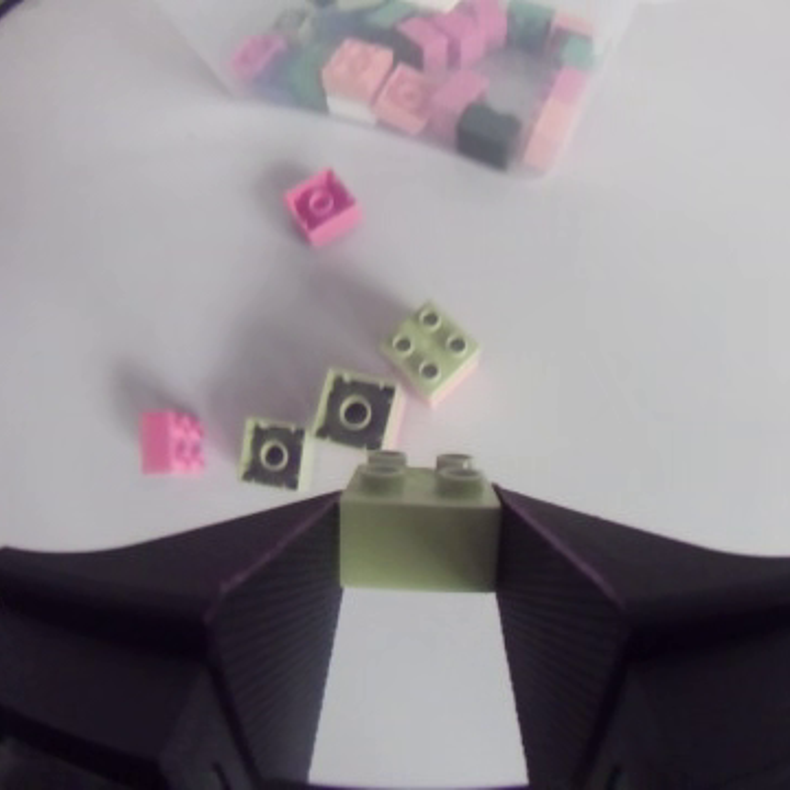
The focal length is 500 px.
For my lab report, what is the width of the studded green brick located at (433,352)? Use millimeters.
Around 35 millimeters across.
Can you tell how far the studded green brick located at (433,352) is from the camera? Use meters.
Somewhere near 0.212 meters.
